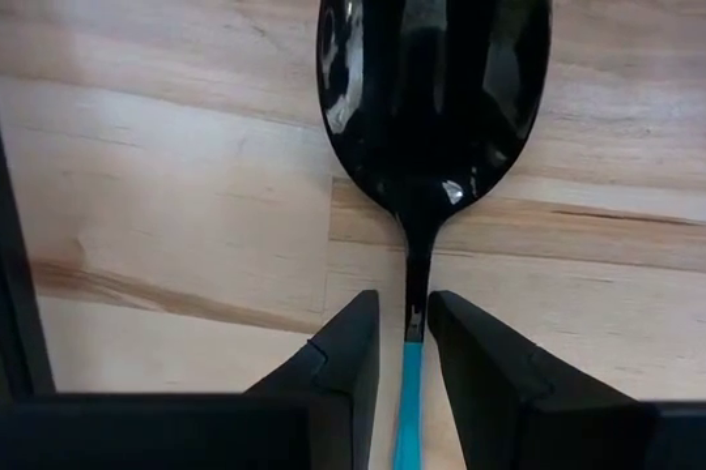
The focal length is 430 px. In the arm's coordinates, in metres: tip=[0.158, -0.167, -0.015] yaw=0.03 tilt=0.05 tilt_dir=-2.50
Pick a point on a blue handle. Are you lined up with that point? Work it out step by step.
Blue handle: pixel (409, 405)
Going straight down, the gripper lands at: (414, 313)
Offset right in the image ≈ 0.000 m
Offset up in the image ≈ -0.029 m
Image right, in the arm's axes = (cos(yaw), sin(yaw)) = (cos(0.03), sin(0.03)) = (1.000, 0.030)
Image up, in the arm's axes = (-sin(yaw), cos(yaw)) = (-0.030, 1.000)
Move = offset right × image right + offset up × image up = 0.000 × (1.000, 0.030) + (-0.029) × (-0.030, 1.000) = (0.001, -0.029) m
Goal = tip + move = (0.158, -0.167) + (0.001, -0.029) = (0.159, -0.196) m
Length of the move = √(0.001² + (-0.029)²) = 0.029 m
Lined up (within 0.02 m)? 0.029 ≥ 0.02, so no
